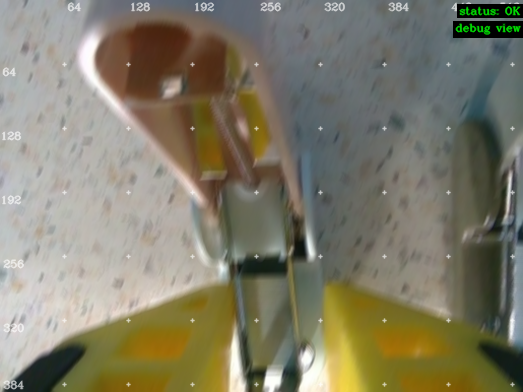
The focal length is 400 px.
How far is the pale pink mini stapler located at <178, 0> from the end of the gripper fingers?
0.073m
